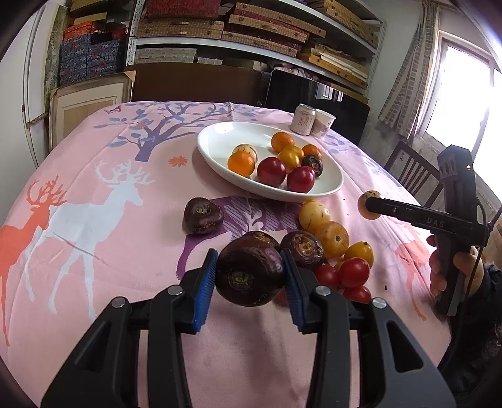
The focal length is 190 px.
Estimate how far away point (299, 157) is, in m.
0.32
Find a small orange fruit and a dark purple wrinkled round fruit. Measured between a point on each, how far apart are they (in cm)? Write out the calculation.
Small orange fruit: pixel (281, 139), depth ≈ 34.5 cm
Dark purple wrinkled round fruit: pixel (250, 271), depth ≈ 9.5 cm
Difference in the image plane ≈ 17.1 cm
Depth difference = 34.5 - 9.5 = 25.0 cm
Distance = sqrt(difference in the image plane^2 + depth difference^2) = sqrt(17.1^2 + 25.0^2) = 30.3 cm
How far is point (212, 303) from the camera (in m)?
0.14
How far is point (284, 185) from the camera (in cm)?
28.5
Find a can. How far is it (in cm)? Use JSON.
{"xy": [304, 116], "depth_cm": 50.9}
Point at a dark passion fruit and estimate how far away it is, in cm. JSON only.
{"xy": [306, 248], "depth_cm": 15.5}
